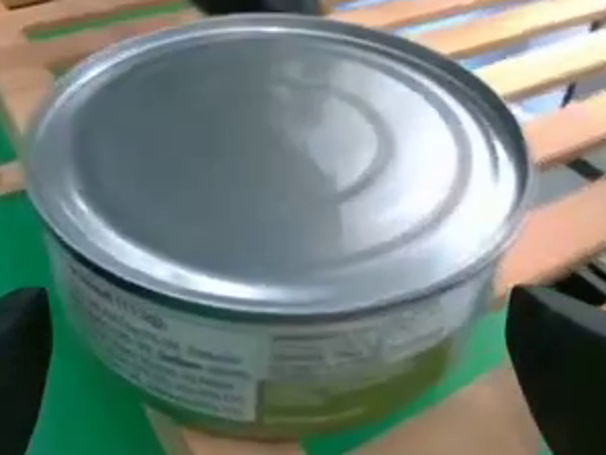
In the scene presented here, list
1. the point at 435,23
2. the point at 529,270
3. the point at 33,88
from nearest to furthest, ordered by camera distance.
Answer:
1. the point at 529,270
2. the point at 33,88
3. the point at 435,23

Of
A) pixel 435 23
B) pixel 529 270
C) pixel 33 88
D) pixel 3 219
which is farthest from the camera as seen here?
pixel 3 219

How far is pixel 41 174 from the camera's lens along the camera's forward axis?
105mm

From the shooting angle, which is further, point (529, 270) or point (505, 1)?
point (505, 1)

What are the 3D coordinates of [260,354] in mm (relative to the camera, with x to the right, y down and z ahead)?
(-6, 18, 95)

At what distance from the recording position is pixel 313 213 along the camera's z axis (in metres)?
0.10

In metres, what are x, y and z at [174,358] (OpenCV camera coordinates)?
(-0.019, 0.019, 0.098)

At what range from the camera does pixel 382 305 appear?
0.307 ft

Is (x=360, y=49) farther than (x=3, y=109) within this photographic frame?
No

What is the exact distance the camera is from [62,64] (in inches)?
7.88

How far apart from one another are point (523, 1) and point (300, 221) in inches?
7.70

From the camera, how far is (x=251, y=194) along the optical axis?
0.11 meters

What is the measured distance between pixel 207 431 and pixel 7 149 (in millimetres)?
383

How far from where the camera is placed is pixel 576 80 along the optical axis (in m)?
0.21

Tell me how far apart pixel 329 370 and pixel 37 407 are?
0.04 m

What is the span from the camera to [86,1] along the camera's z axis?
0.764 feet

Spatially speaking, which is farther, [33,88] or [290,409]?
[33,88]

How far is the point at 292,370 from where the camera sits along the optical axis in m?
0.10

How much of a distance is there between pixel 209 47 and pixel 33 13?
12.3 cm

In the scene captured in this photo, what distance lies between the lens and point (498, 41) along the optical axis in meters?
0.23

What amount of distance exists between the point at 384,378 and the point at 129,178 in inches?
2.01

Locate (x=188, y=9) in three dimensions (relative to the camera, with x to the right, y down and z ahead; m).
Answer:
(-0.041, -0.079, 0.233)

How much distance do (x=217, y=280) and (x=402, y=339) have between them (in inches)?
1.13
